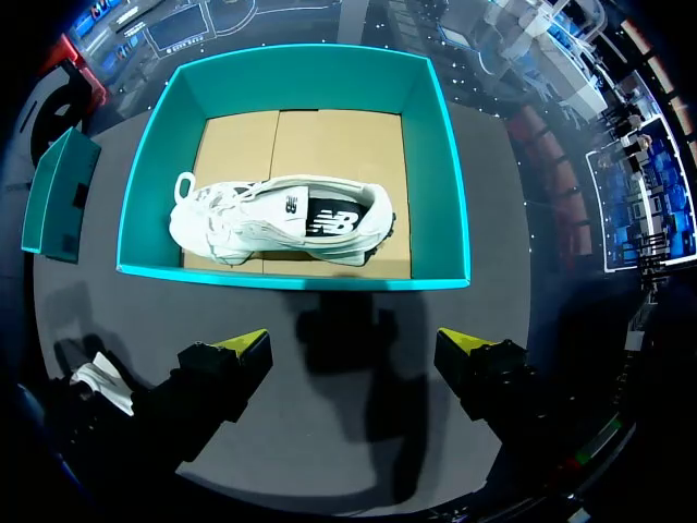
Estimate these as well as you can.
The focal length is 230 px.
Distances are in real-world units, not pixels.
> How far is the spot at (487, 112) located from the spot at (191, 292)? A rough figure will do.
Approximately 0.69 m
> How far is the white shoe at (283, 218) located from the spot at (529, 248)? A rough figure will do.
Approximately 0.46 m
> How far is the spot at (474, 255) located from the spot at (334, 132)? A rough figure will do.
Approximately 0.31 m
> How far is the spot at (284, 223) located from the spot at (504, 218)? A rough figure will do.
Approximately 0.39 m
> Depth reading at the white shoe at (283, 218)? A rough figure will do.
Approximately 0.22 m
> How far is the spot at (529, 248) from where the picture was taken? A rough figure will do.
Approximately 0.37 m
